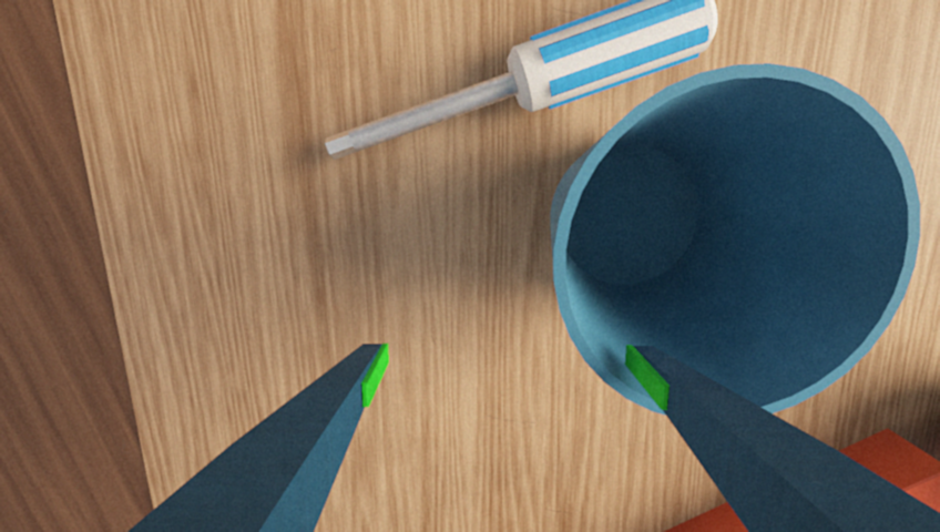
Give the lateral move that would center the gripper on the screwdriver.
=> Just about 2.2 cm to the right.
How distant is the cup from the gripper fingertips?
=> Distance is 10.3 cm.
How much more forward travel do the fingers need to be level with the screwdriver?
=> 4.6 cm ahead.
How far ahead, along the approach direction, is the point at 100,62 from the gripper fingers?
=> About 6.8 cm.
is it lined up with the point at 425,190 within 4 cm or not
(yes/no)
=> No.
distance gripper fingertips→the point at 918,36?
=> About 20.9 cm straight-line.
